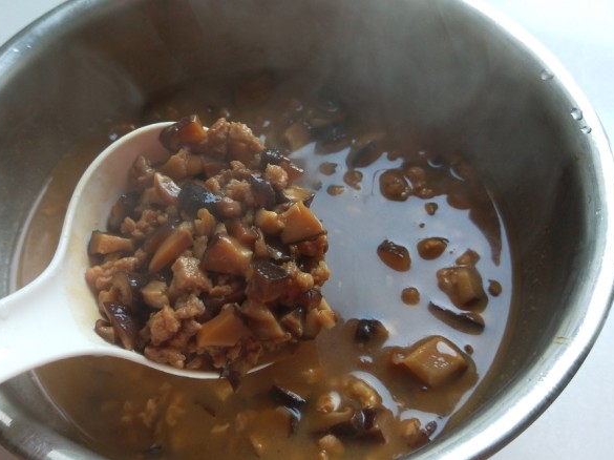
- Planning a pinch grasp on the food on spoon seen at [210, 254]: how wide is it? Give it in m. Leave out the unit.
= 0.068
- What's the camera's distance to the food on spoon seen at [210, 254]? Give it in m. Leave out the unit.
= 0.247
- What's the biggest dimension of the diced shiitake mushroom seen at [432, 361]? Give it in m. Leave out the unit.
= 0.022
